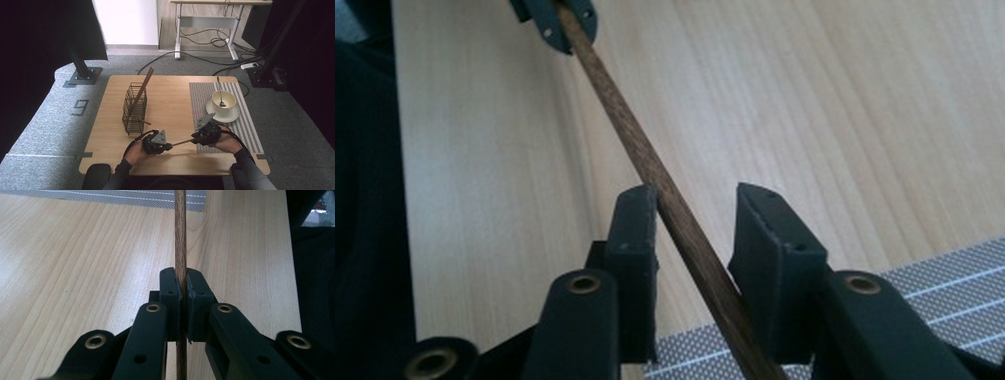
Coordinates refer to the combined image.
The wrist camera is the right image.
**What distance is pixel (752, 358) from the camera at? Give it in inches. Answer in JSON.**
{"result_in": 3.2}

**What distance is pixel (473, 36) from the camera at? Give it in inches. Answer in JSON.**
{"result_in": 8.7}

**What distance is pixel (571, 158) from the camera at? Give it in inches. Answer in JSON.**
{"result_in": 7.8}

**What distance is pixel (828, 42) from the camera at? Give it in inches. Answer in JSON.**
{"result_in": 8.8}

